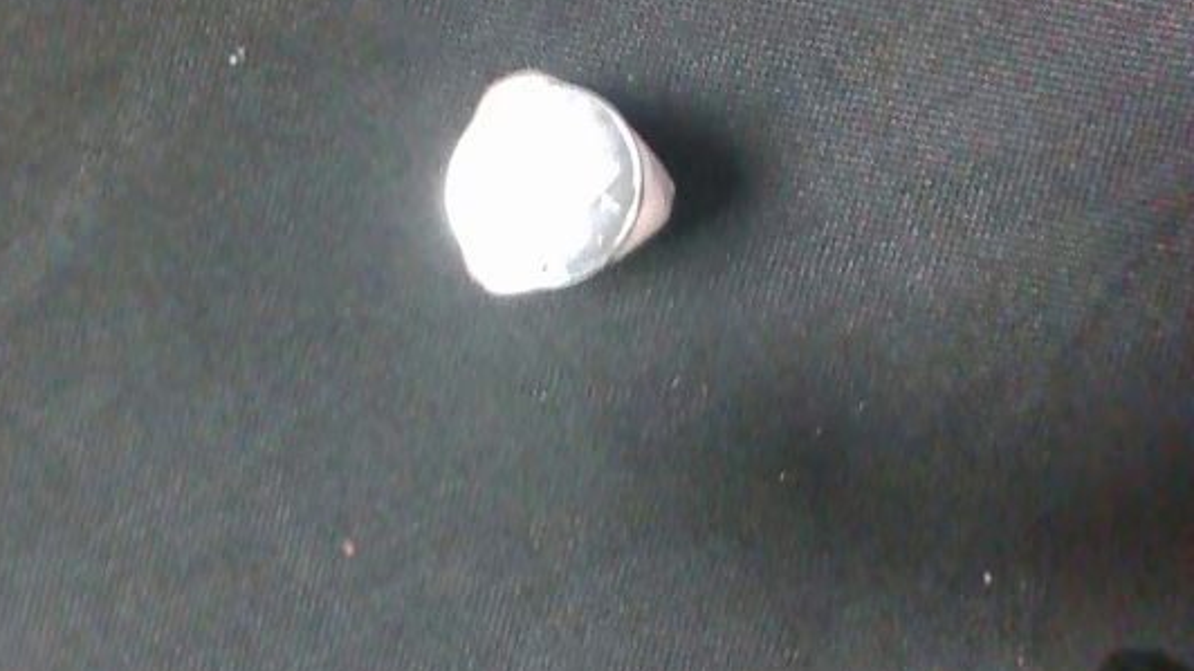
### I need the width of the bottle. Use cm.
3.7

